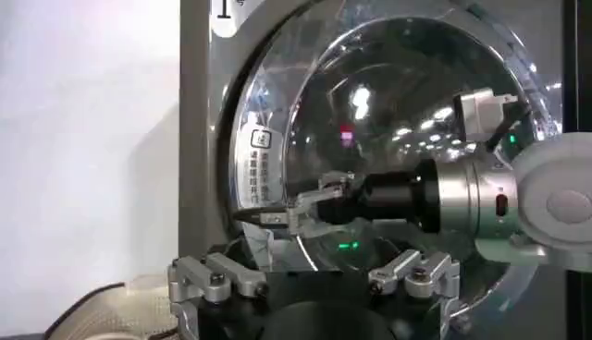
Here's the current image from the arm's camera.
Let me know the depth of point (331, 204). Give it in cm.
28.0 cm
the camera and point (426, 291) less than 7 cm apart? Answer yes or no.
no
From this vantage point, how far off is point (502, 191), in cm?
23.9 cm
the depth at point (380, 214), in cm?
27.5 cm
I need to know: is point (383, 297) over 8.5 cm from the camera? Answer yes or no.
yes
